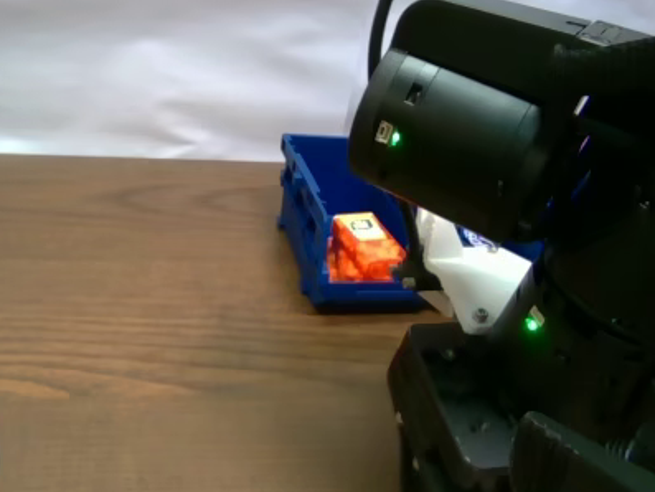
How far off is the point at (345,40) from whoever took this picture (inches)? -> 22.1 inches
What's the range from the camera to the point at (89,192) (inches)? -> 19.7 inches
Estimate the distance that separates the point at (126,359) and the point at (307,377). In inches, please. -> 4.6 inches
Say the depth of the point at (124,334). In inches, please. -> 13.6 inches
In three-dimensional space, how far apart are the point at (89,192) and the point at (345,40) (inches)? -> 12.0 inches
In terms of depth, which comes first from the camera: the point at (307,377) or the point at (212,231)? -> the point at (307,377)
Which is the far one, the point at (126,359) or the point at (467,104)? -> the point at (126,359)
